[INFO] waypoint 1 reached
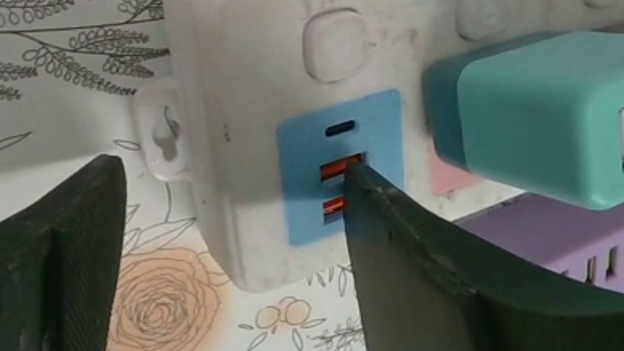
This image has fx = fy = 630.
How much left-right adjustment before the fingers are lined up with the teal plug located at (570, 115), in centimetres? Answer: 6.2 right
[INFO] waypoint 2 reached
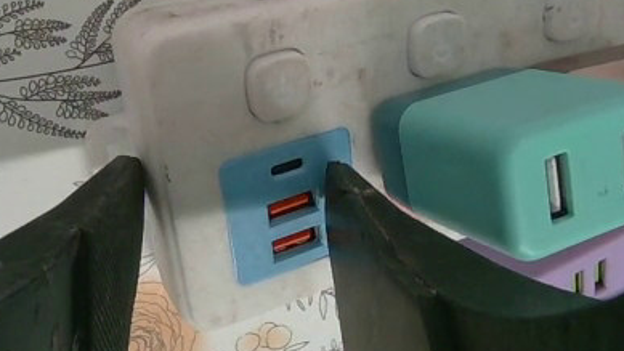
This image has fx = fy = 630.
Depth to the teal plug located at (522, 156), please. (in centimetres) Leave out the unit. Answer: 10.9
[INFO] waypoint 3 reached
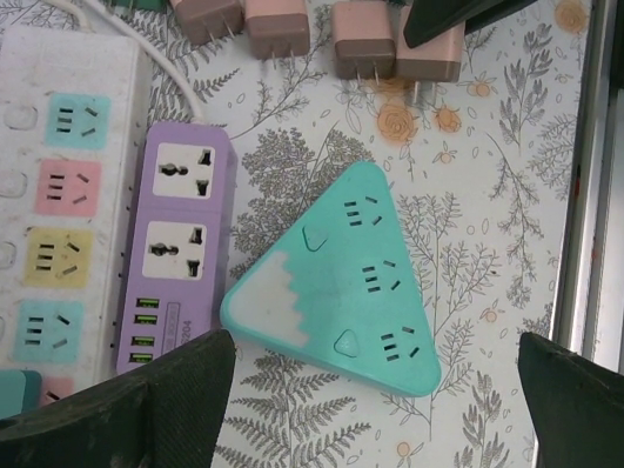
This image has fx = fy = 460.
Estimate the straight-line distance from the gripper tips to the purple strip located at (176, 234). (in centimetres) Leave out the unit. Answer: 17.5
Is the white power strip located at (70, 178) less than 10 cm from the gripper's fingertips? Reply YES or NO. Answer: NO.
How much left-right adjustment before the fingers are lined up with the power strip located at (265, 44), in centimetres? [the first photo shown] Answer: 0.7 right
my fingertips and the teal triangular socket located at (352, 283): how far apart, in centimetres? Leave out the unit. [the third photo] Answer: 12.6
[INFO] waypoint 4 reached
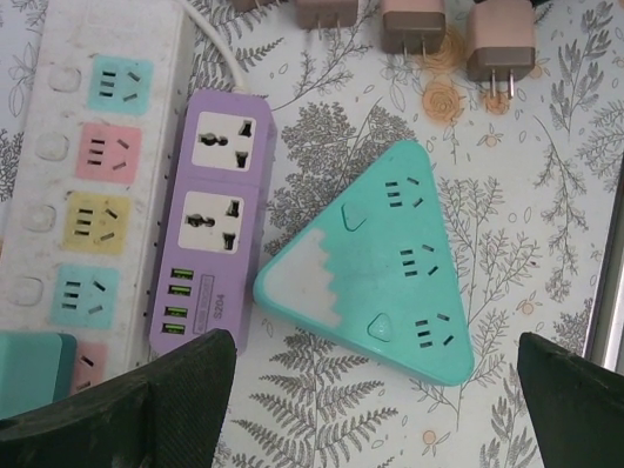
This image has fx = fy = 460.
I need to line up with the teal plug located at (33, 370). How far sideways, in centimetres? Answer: 16.3 left
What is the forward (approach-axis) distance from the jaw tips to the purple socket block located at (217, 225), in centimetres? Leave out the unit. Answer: 11.4
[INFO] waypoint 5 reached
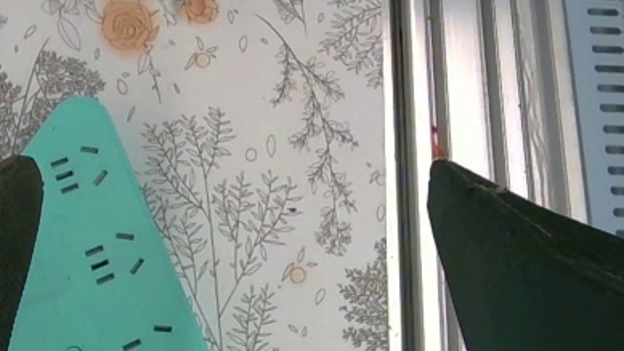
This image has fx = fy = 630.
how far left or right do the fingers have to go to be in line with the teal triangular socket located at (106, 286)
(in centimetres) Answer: 5.2 left
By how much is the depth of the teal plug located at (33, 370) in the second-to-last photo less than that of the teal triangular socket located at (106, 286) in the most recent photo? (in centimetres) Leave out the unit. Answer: 4.7
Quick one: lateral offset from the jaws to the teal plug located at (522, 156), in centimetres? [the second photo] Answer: 5.1 right
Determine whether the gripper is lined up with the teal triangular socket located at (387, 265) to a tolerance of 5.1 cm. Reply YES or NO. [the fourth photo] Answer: NO.
